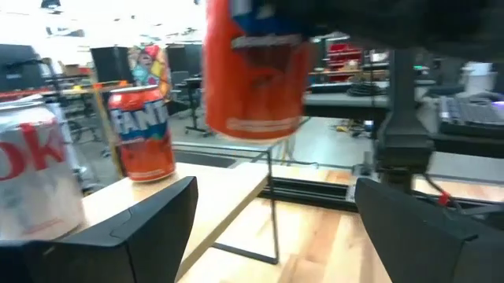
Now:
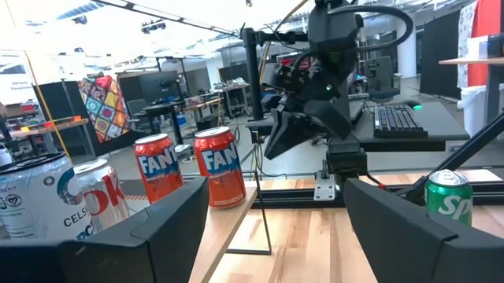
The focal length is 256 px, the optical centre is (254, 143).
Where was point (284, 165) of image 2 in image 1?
[317, 152]
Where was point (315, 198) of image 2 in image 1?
[348, 198]
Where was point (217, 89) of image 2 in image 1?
hidden
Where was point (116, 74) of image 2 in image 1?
[167, 45]
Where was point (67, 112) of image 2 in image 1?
[114, 76]
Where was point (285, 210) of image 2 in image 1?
[307, 207]
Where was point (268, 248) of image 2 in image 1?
[274, 255]
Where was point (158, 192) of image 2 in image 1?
[136, 162]
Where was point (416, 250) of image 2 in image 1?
on the gripper
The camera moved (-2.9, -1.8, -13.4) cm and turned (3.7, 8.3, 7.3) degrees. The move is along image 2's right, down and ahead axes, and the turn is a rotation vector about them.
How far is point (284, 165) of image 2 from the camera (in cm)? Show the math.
Same point in image 1: (317, 152)
Lens distortion: small
With the camera's turn undone = (317, 152) rotated by (-3.7, -8.3, -7.3) degrees = (281, 163)
Parallax in x = 281 - 284 = -3 px, too small to triangulate
Estimated depth ≈ 320.9 cm
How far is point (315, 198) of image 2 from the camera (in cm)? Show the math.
Same point in image 1: (348, 198)
Lens distortion: small
With the camera's turn undone = (348, 198) rotated by (-3.7, -8.3, -7.3) degrees = (316, 203)
Parallax in y = 203 - 198 = 5 px, too small to triangulate
Estimated depth ≈ 64.0 cm
